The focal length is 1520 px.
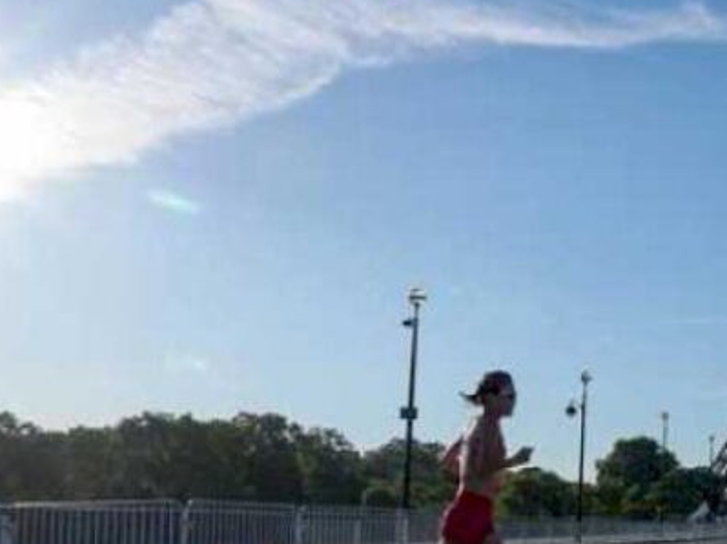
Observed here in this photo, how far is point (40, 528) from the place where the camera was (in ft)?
57.8

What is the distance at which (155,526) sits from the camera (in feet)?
62.1

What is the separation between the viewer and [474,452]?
767 centimetres

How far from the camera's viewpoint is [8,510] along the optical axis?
1668 centimetres

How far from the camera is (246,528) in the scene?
68.0 ft

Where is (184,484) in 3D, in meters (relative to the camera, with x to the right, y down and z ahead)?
(-9.03, 10.98, 80.26)

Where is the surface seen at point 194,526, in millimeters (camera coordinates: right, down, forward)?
(-2089, 3206, 19571)

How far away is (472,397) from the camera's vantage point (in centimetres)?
797

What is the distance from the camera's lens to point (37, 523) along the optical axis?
17572 millimetres

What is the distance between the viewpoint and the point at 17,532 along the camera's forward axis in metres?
17.3

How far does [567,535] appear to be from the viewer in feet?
168

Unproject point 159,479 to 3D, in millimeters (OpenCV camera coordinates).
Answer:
(-10467, 10842, 81543)
